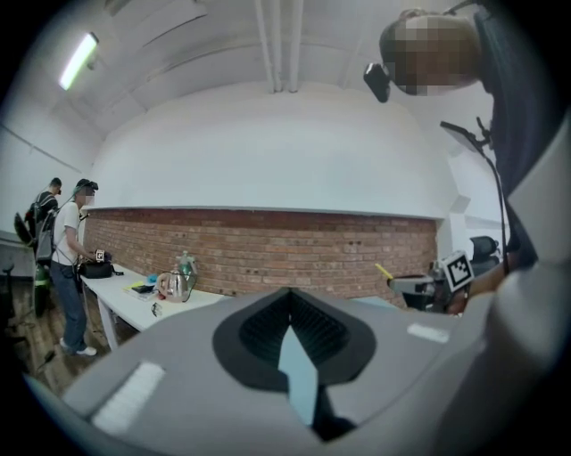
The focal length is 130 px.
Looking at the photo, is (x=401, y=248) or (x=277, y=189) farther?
(x=401, y=248)

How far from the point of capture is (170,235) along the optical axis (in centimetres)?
95.4

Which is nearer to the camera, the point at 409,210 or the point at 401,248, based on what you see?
the point at 409,210

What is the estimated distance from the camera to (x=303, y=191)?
2.884ft

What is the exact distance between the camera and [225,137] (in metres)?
0.953

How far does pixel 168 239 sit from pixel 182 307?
666 mm

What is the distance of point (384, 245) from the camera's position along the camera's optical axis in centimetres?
95.8

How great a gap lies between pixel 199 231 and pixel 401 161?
1856 mm

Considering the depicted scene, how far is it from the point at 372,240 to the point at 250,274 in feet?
3.196

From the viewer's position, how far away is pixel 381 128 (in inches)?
39.46

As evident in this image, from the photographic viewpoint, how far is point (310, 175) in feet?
2.941

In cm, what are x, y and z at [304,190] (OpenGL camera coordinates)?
(12.9, 22.7, -88.0)

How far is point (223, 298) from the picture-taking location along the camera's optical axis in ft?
2.694

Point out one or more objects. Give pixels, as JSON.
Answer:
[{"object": "knife", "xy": [383, 271]}]

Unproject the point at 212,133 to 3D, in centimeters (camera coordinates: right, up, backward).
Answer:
(-63.2, 79.6, -96.4)

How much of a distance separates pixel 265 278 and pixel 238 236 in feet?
1.182

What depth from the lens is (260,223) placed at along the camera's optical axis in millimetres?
980
